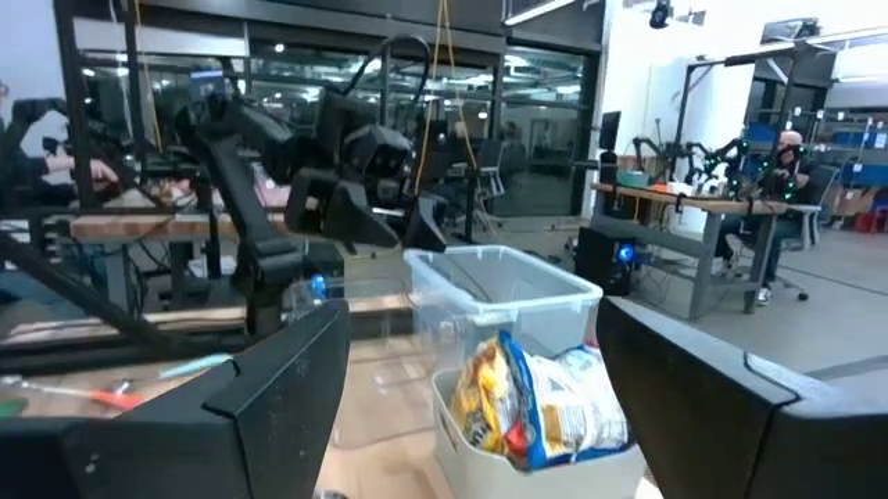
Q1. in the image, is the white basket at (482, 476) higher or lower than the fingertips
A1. lower

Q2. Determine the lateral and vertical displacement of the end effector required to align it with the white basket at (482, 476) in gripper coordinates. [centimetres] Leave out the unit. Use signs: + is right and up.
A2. (2.2, -24.5)

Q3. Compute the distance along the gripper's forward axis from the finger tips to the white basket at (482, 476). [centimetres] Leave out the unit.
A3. 17.8

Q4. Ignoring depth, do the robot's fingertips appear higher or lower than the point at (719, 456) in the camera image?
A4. higher

